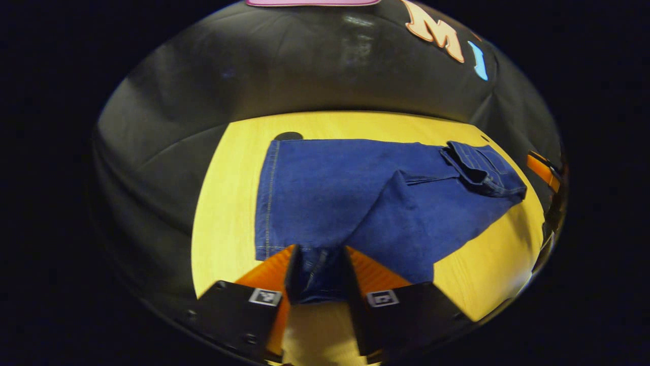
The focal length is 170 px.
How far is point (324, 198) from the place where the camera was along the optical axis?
0.630 ft

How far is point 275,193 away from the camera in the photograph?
19.7 cm

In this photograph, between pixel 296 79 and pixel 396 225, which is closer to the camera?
pixel 396 225

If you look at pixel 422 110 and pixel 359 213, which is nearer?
pixel 359 213

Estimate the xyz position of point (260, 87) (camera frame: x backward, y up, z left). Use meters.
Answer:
(-0.273, 0.242, 0.139)

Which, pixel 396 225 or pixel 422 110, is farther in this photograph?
pixel 422 110

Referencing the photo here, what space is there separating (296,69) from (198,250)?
398mm

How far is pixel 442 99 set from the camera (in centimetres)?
38.1

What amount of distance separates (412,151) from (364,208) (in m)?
0.18

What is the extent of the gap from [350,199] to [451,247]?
0.15 metres

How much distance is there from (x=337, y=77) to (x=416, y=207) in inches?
13.45

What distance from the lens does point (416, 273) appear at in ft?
0.40

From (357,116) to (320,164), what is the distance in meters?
0.23

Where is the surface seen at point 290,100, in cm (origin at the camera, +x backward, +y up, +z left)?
(-32.9, 22.6, 8.0)

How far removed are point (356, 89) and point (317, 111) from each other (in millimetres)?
122

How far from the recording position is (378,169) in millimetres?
226

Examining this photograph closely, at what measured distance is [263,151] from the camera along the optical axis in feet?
0.86

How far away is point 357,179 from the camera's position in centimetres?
21.1

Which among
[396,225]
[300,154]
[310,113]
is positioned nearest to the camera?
[396,225]

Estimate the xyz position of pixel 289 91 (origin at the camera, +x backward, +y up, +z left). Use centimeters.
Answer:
(-30.5, 24.1, 8.0)

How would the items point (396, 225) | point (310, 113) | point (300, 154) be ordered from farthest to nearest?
1. point (310, 113)
2. point (300, 154)
3. point (396, 225)

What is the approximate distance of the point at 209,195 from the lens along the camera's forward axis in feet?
0.65

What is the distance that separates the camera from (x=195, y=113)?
0.26 m
